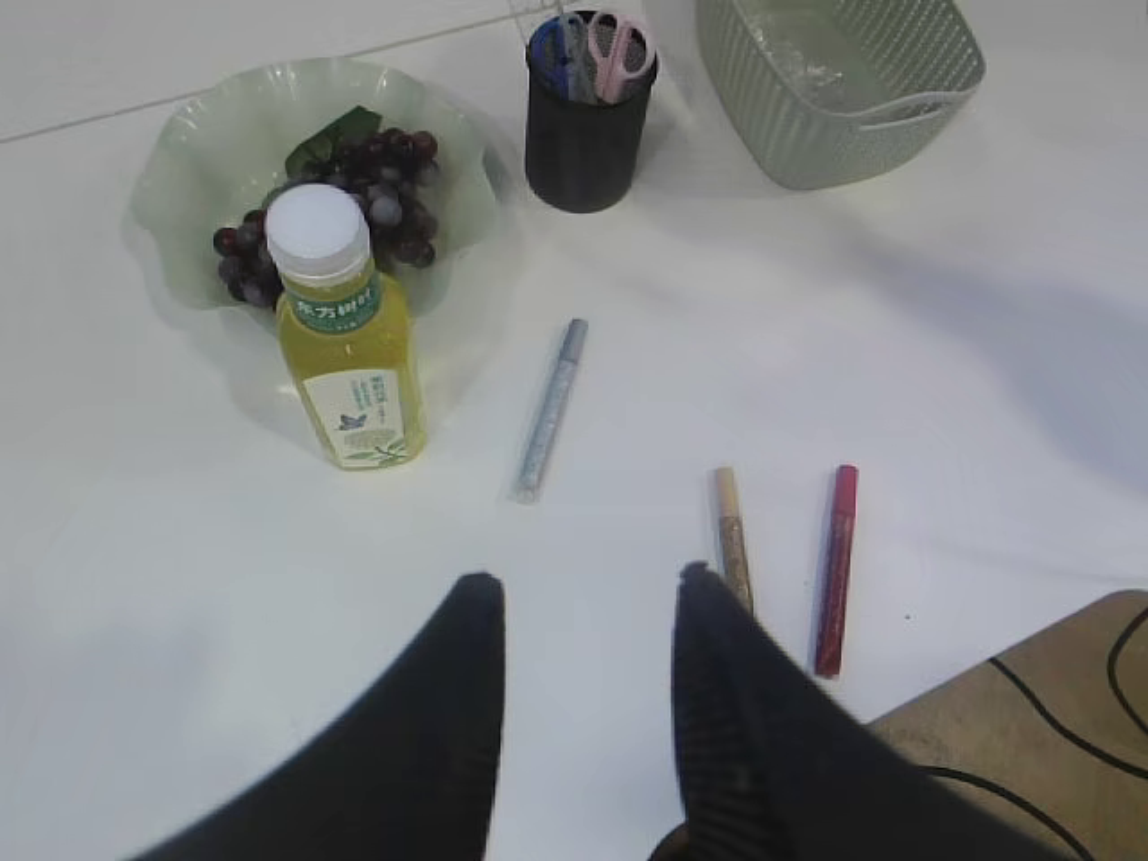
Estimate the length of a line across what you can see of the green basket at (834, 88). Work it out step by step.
Real span: about 17.3 cm
Edge pixels: (720, 95), (971, 95)
Span in pixels = 971 - 720 = 251 px
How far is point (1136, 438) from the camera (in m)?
0.584
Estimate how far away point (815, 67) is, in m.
0.705
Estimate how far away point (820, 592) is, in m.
0.519
